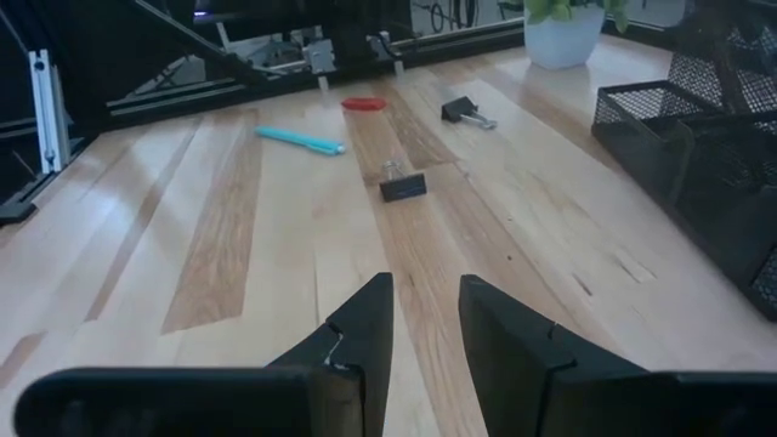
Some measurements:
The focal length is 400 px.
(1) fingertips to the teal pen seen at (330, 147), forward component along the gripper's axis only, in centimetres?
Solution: Roughly 27.8 cm.
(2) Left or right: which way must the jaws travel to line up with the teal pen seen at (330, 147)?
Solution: I'm going with left.
